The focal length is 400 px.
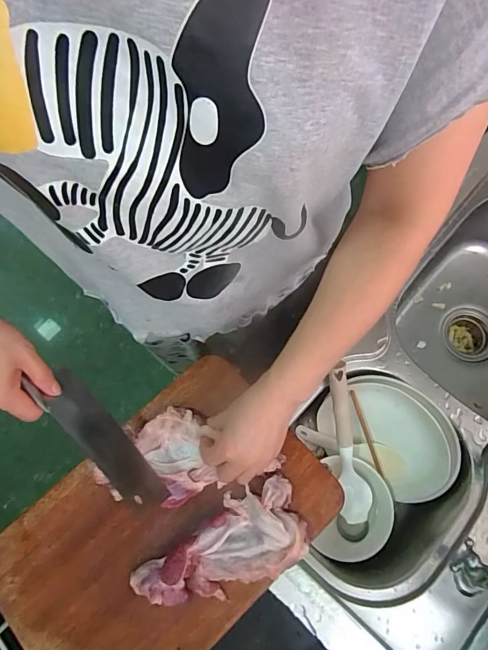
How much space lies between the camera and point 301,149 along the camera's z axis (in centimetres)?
23.3

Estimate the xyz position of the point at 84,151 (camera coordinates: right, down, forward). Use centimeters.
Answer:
(-8.8, -9.6, 22.6)

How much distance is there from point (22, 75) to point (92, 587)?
1.674 feet

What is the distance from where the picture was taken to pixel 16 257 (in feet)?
5.141

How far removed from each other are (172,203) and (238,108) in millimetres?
81

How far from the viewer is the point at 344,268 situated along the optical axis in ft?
1.252

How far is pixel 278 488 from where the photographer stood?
19.07 inches

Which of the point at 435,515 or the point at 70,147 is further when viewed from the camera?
the point at 435,515

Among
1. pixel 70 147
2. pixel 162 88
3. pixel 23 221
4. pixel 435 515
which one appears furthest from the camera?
pixel 435 515

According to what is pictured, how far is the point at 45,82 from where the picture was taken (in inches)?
7.72

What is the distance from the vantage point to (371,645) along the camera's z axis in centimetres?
47.0

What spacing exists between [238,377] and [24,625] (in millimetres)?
377

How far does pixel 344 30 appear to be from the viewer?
7.47 inches

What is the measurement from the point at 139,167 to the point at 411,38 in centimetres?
15.9

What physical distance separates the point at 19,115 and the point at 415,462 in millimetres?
633

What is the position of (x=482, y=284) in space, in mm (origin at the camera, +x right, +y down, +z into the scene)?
(476, -81, 791)

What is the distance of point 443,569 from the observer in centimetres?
50.5

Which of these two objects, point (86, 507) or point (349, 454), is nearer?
point (86, 507)

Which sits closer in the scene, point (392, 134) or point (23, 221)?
point (392, 134)

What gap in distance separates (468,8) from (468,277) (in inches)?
27.12

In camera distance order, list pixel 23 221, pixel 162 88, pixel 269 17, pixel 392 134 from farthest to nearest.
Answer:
pixel 23 221 → pixel 392 134 → pixel 162 88 → pixel 269 17

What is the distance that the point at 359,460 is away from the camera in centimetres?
65.5

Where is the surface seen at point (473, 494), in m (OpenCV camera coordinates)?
(0.314, 0.231, 0.535)
